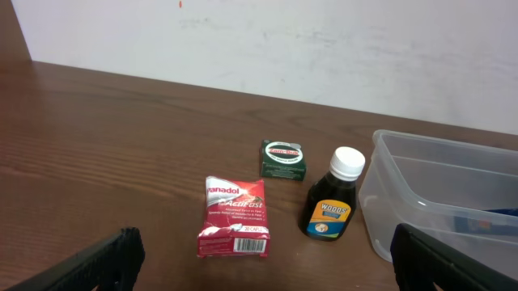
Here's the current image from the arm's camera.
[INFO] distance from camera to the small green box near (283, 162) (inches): 14.5
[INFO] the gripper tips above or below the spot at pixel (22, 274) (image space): above
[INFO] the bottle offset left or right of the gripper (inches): 2.7 right
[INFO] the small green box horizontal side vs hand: right
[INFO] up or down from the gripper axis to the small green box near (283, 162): down
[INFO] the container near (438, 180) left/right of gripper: right
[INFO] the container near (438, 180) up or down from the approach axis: down
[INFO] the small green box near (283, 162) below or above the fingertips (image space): above
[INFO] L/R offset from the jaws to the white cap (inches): 3.1 right
